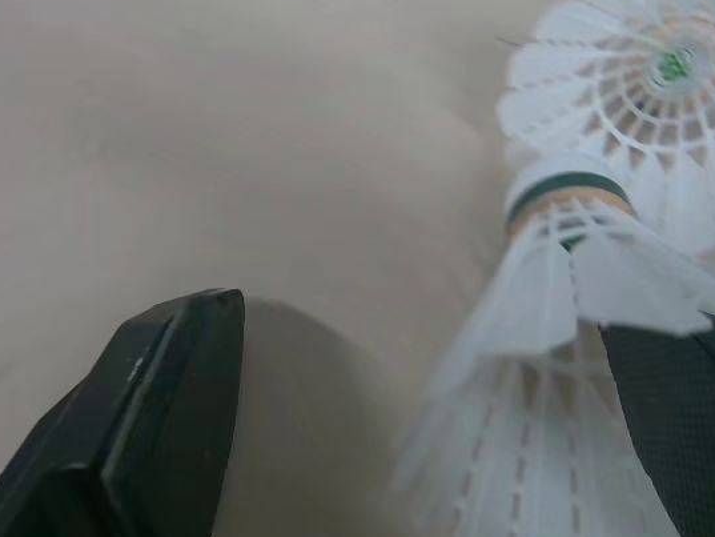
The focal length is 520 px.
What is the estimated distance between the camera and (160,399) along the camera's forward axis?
0.204ft

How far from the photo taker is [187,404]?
0.222ft

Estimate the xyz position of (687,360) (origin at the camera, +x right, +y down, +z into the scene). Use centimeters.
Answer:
(4.4, 1.2, 6.8)

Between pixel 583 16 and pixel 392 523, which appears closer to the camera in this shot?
pixel 392 523

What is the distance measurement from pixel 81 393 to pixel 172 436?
0.01 meters

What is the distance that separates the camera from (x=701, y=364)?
0.215 feet

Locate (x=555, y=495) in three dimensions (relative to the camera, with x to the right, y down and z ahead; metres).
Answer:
(0.035, 0.040, 0.090)

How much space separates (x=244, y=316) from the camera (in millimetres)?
95

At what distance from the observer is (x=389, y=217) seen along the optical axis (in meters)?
0.12

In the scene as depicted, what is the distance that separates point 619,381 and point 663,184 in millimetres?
70

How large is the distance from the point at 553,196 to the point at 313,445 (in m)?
0.07

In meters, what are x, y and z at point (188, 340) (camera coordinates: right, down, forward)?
(-0.023, 0.010, 0.071)

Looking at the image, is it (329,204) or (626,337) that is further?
(329,204)

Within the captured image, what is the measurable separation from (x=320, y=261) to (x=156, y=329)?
0.05 metres

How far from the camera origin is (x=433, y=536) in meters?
0.09

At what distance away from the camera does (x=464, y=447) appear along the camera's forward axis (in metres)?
0.09

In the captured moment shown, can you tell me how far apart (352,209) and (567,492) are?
0.07 m

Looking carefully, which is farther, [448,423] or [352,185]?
[352,185]

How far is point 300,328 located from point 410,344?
0.074ft

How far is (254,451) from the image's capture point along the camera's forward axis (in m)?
0.09

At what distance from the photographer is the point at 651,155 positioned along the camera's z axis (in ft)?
0.43
